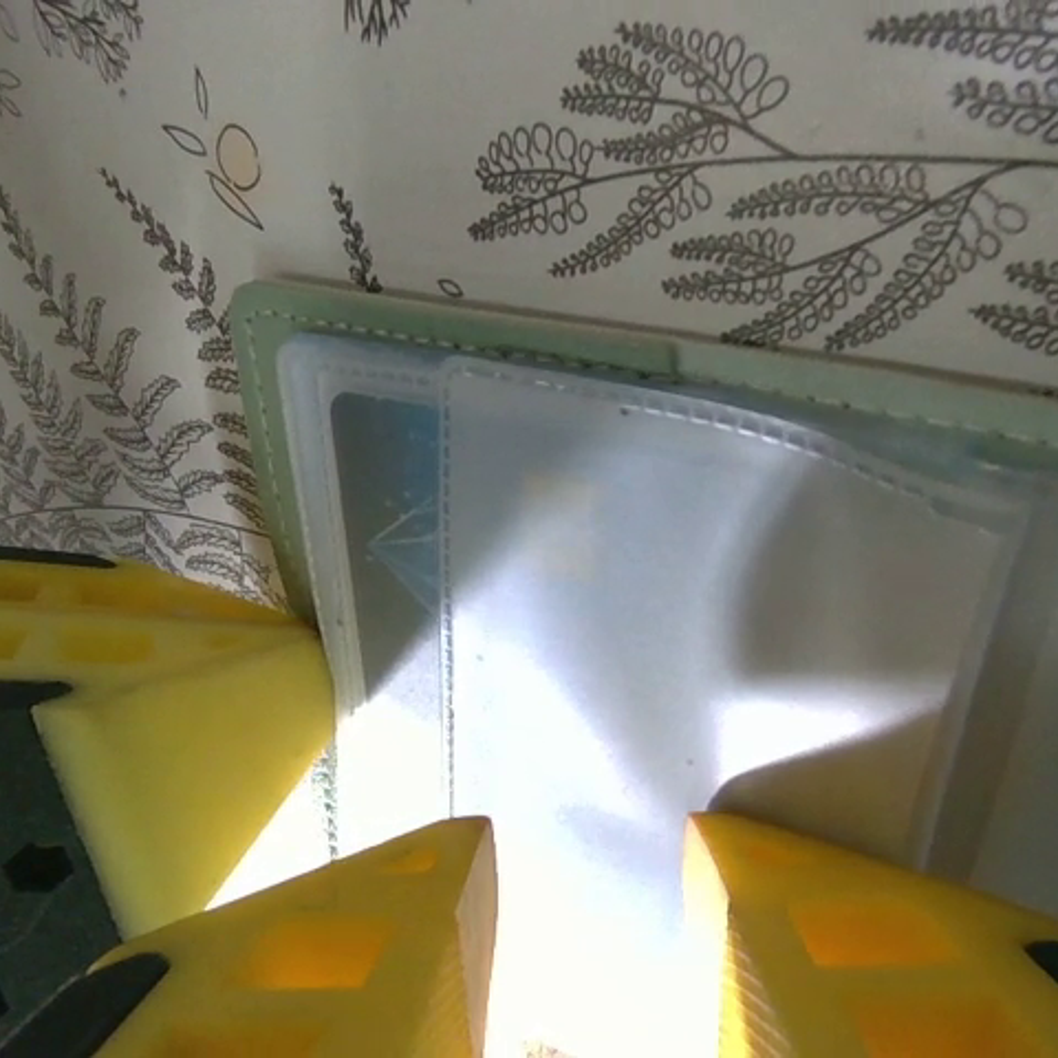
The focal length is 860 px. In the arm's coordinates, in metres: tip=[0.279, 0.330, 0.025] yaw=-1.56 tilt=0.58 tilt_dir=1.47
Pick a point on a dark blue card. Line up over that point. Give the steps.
Dark blue card: pixel (384, 530)
Spot straight below the gripper: (634, 810)
Gap right in the picture ≈ -0.033 m
Gap up in the picture ≈ 0.029 m
Picture right, in the arm's axes = (cos(yaw), sin(yaw)) = (cos(-1.56), sin(-1.56)) = (0.011, -1.000)
Picture up, in the arm's axes = (-sin(yaw), cos(yaw)) = (1.000, 0.011)
Move = gap right × picture right + gap up × picture up = -0.033 × (0.011, -1.000) + 0.029 × (1.000, 0.011) = (0.029, 0.033) m
Goal = tip + move = (0.279, 0.330) + (0.029, 0.033) = (0.308, 0.363) m
Distance to move = √(0.029² + 0.033²) = 0.044 m
Lined up to begin with (within 0.02 m)? 0.044 ≥ 0.02, so no
